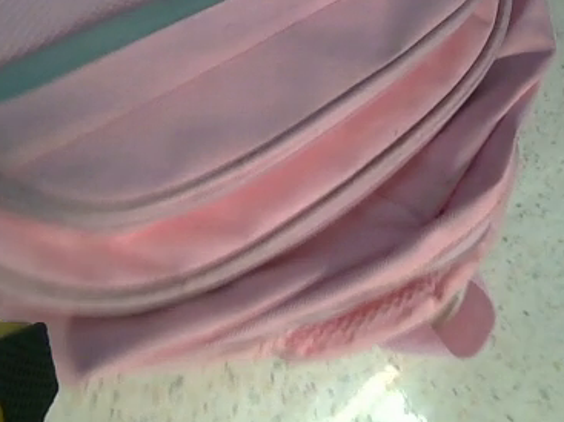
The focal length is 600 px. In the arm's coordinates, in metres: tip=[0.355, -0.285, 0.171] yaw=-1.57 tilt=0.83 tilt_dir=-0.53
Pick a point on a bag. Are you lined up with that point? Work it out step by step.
Bag: pixel (191, 42)
Spot straight below the gripper: (171, 314)
Error right in the picture ~ -0.001 m
Error up in the picture ~ 0.083 m
Picture right, in the arm's axes = (cos(yaw), sin(yaw)) = (cos(-1.57), sin(-1.57)) = (0.001, -1.000)
Picture up, in the arm's axes = (-sin(yaw), cos(yaw)) = (1.000, 0.001)
Move = error right * picture right + error up * picture up = -0.001 * (0.001, -1.000) + 0.083 * (1.000, 0.001) = (0.083, 0.001) m
New position = tip + move = (0.355, -0.285) + (0.083, 0.001) = (0.438, -0.284) m
Length of the move = sqrt(0.083**2 + 0.001**2) = 0.083 m
Lined up (within 0.02 m)? 0.083 >= 0.02, so no
